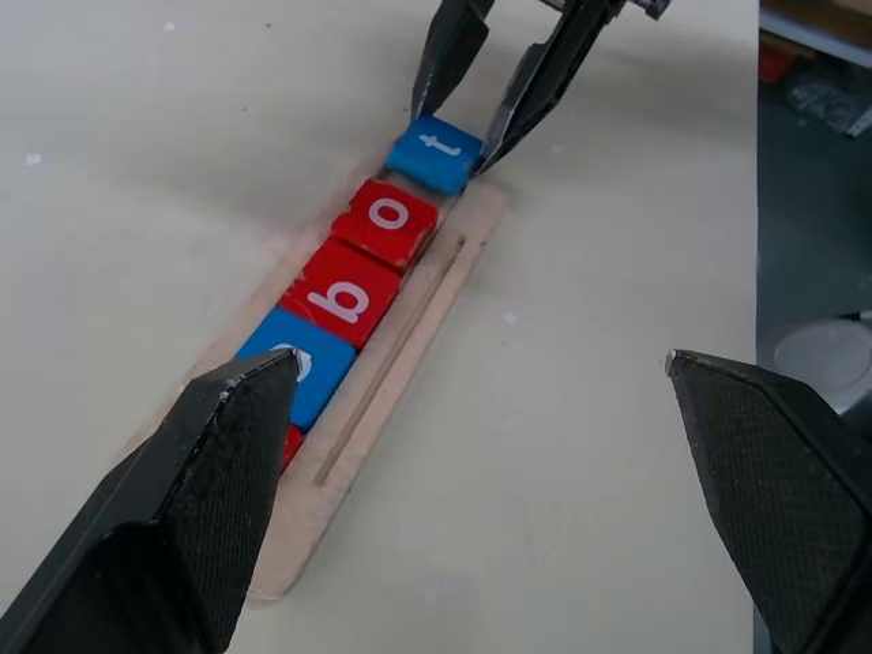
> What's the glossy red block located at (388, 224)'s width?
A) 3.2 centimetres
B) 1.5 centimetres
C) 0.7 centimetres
A) 3.2 centimetres
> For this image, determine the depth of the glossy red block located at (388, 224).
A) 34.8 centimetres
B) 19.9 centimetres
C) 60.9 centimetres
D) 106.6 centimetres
B) 19.9 centimetres
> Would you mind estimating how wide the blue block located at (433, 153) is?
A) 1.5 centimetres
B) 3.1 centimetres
B) 3.1 centimetres
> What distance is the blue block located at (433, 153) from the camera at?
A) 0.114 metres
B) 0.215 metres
B) 0.215 metres
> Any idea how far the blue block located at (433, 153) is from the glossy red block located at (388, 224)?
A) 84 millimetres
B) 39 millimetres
B) 39 millimetres
